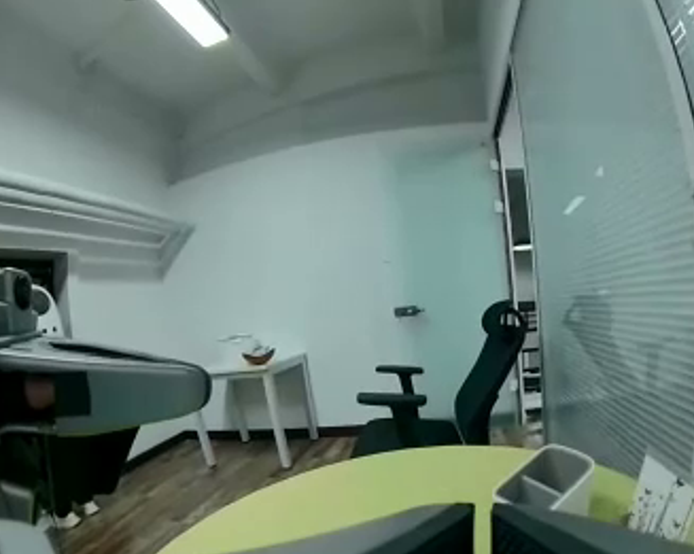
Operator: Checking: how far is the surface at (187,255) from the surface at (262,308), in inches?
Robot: 37.9 in
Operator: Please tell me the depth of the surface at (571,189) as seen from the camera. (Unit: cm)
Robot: 82.0 cm
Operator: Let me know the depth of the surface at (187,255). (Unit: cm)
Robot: 315.7 cm
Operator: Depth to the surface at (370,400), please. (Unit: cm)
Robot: 105.0 cm
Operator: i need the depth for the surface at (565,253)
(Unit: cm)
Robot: 90.9 cm
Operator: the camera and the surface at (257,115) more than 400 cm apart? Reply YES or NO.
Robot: NO
